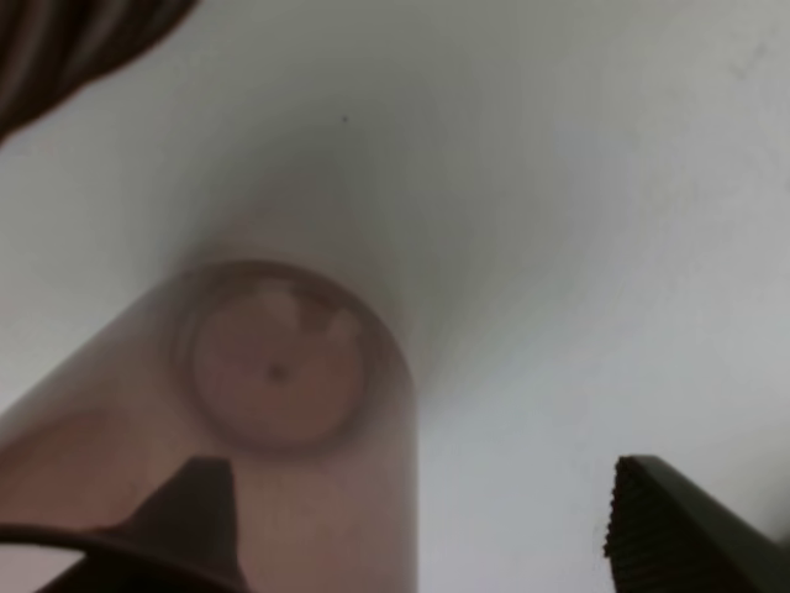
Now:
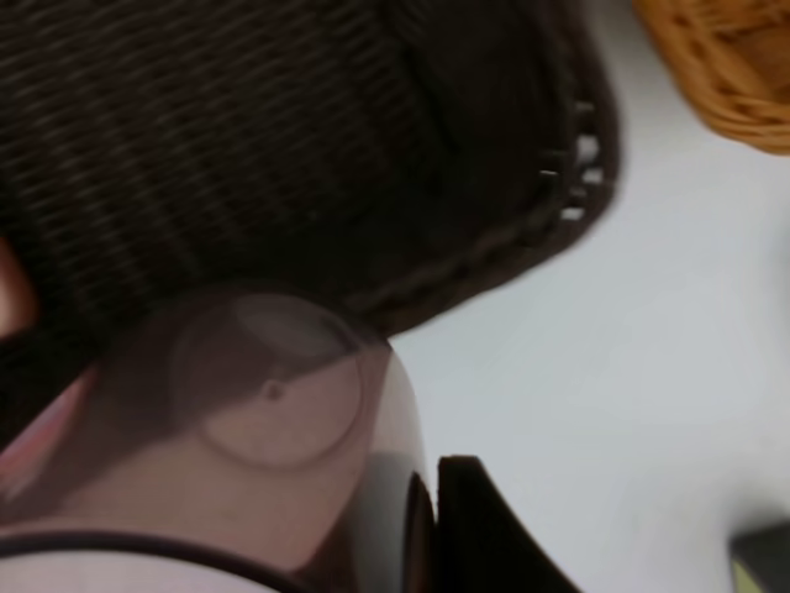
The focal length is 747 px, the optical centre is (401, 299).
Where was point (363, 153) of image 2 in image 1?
out of view
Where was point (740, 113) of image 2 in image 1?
out of view
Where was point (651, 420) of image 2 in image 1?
[609, 354]
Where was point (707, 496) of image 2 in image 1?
[721, 478]
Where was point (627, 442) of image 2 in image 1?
[566, 396]
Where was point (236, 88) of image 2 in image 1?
out of view
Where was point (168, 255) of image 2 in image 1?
out of view
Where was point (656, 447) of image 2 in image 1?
[620, 402]
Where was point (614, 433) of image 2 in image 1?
[539, 380]
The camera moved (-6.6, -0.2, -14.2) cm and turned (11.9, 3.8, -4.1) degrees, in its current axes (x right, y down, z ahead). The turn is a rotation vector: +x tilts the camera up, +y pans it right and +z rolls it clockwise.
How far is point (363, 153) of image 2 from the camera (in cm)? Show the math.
Match in image 1: out of view, so can't triangulate
Estimated depth ≈ 26.9 cm
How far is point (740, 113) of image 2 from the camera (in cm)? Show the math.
Match in image 1: out of view, so can't triangulate
Estimated depth ≈ 21.3 cm
